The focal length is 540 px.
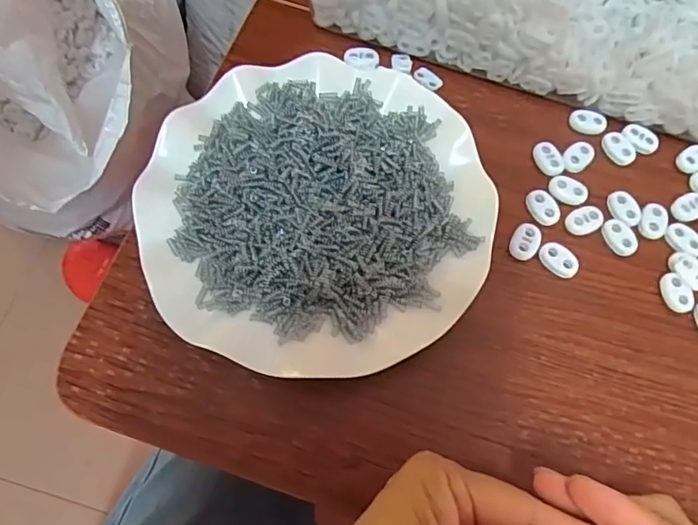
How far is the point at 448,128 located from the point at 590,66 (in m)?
0.10

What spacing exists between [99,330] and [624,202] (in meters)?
0.30

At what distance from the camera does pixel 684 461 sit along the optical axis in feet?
0.88

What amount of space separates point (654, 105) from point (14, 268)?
0.90 meters

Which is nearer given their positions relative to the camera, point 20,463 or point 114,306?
point 114,306

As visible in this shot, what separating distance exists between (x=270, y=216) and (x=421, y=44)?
154 millimetres

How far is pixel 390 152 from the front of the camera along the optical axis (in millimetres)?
304

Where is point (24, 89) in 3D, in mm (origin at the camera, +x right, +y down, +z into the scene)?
(-244, -130, 404)

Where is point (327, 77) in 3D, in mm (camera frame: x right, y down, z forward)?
(-13, -112, 324)

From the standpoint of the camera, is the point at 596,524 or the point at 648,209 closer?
the point at 596,524

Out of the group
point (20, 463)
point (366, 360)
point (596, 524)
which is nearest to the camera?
point (596, 524)

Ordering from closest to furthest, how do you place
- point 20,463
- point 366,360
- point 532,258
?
point 366,360, point 532,258, point 20,463

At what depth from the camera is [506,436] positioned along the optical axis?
0.880 feet

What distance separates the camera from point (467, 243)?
28.3cm

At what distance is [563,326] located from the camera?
11.53 inches

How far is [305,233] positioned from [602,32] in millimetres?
228

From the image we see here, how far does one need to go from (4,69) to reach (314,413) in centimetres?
34.1

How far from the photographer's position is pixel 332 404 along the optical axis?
10.53 inches

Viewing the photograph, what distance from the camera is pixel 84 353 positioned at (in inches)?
10.71

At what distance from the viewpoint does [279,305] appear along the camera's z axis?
0.889 feet

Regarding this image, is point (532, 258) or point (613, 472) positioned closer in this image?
point (613, 472)

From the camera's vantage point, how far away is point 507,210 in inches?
12.27

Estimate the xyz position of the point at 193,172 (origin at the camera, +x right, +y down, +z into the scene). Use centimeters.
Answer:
(-8.5, -4.9, 29.1)
